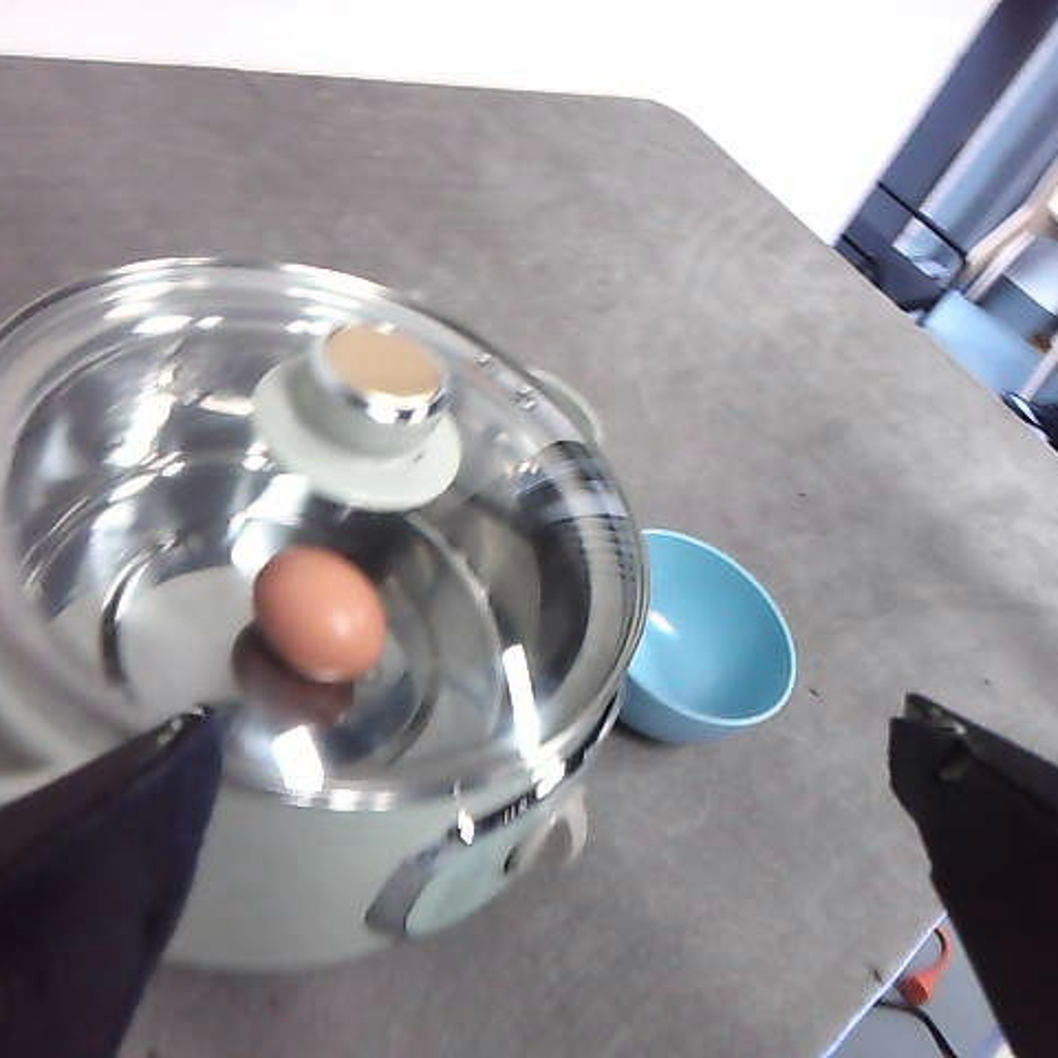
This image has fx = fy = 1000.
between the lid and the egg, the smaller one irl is the egg.
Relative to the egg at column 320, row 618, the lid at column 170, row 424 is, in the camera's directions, 2 inches left, 3 inches up and 0 inches back.
